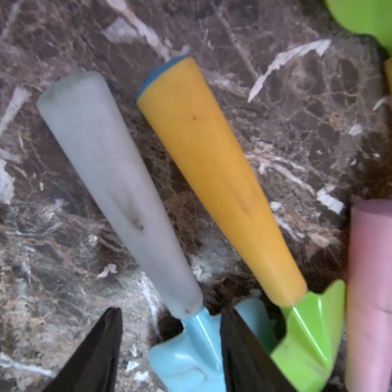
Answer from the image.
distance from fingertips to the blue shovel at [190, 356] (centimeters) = 3.2
